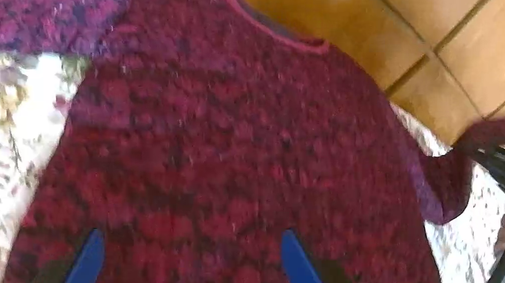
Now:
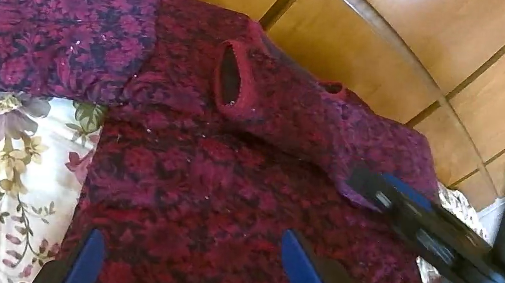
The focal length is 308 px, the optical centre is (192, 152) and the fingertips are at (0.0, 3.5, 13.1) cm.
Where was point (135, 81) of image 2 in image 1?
[112, 32]
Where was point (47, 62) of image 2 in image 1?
[35, 22]
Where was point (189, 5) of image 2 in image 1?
out of view
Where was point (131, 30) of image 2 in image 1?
out of view
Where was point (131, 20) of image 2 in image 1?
out of view
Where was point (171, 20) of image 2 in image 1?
out of view
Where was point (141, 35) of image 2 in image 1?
out of view
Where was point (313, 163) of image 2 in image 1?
[292, 100]
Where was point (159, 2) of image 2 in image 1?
out of view
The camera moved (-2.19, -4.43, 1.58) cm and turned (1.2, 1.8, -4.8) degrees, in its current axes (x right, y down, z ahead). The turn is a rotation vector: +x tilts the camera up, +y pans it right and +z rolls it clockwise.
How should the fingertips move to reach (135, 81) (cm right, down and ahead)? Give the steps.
Same point in image 1: (112, 32)
Lens distortion: too large to triangulate
Estimated depth: about 20.2 cm
Right of the camera: about -3.9 cm
Down from the camera: about -4.8 cm
From the fingertips = (right, down, depth) - fingertips = (-3.9, -4.8, 20.2) - (0.0, 3.5, 13.1) = (-3.9, -8.3, 7.1) cm
If I closed now, would that point be between the fingertips? no
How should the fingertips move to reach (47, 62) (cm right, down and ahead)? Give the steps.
Same point in image 1: (35, 22)
Lens distortion: too large to triangulate
Estimated depth: about 17.2 cm
Right of the camera: about -9.1 cm
Down from the camera: about -5.7 cm
From the fingertips = (right, down, depth) - fingertips = (-9.1, -5.7, 17.2) - (0.0, 3.5, 13.1) = (-9.1, -9.2, 4.1) cm
If I closed now, would that point be between the fingertips? no
